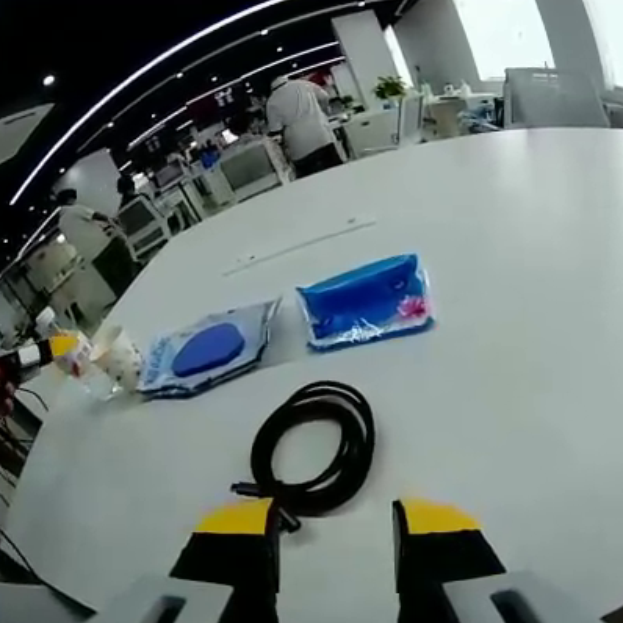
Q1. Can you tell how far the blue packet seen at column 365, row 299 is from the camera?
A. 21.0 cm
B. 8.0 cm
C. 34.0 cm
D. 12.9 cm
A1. C

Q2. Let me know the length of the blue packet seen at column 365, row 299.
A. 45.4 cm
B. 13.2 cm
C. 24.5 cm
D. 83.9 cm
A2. B

